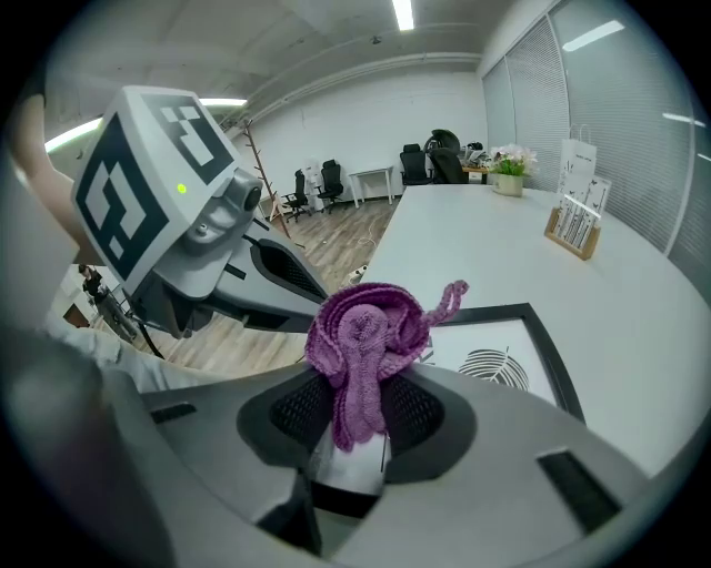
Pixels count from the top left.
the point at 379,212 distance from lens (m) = 2.99
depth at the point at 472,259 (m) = 0.22
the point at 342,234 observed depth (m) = 2.49
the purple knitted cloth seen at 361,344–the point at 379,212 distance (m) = 3.20
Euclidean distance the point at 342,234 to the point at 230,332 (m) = 1.92
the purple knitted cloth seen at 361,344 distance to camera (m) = 0.09
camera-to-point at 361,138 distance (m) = 2.90
